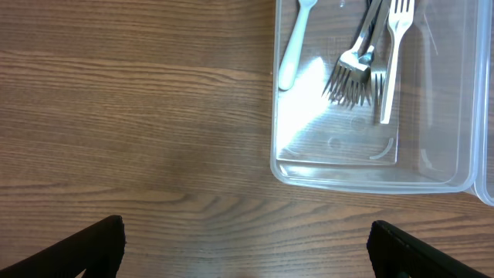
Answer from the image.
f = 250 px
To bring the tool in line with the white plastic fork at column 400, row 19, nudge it right.
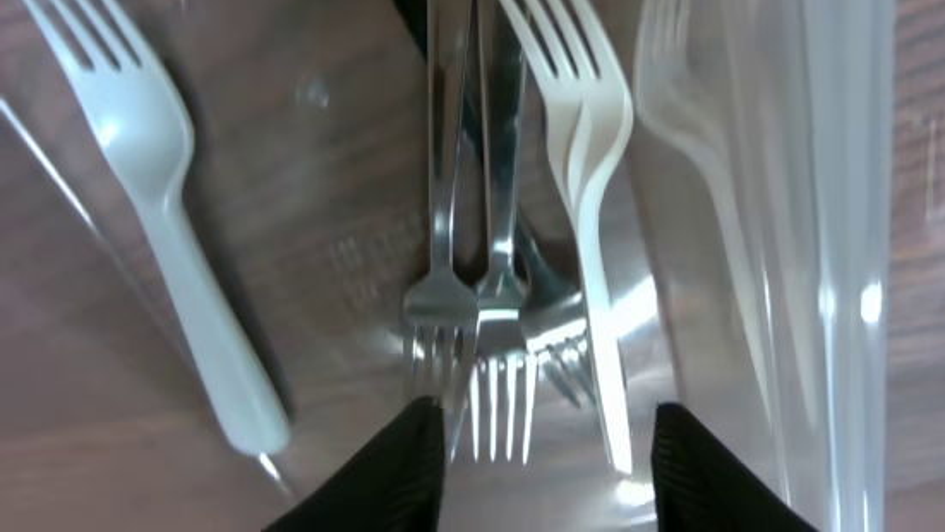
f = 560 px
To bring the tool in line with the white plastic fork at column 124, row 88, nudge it left.
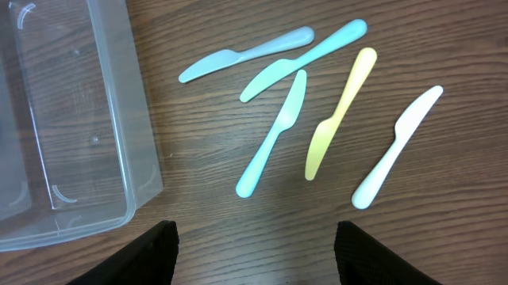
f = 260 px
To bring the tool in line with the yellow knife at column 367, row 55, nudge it right.
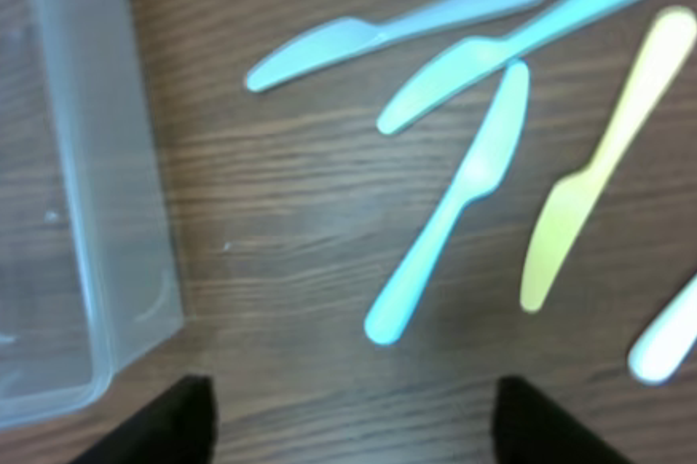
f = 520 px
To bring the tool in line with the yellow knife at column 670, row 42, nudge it right.
